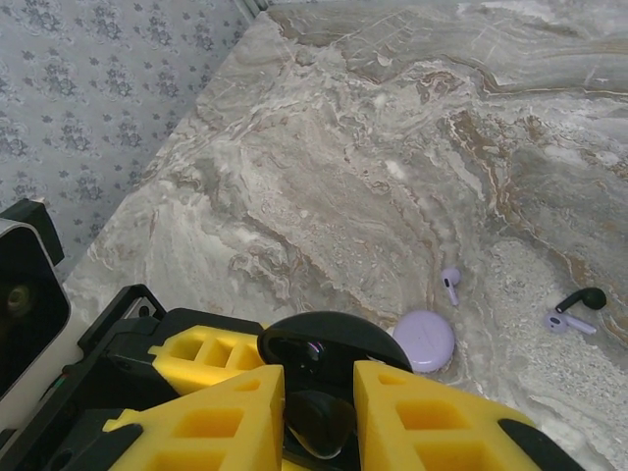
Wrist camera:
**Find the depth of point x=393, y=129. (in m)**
Somewhere near 0.443 m.

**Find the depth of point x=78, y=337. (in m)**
Somewhere near 0.152 m.

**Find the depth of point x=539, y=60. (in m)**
Somewhere near 0.393 m.

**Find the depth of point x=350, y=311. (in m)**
Somewhere near 0.367 m.

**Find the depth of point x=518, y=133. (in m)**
Somewhere near 0.369 m.

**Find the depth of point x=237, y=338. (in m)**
Somewhere near 0.137 m.

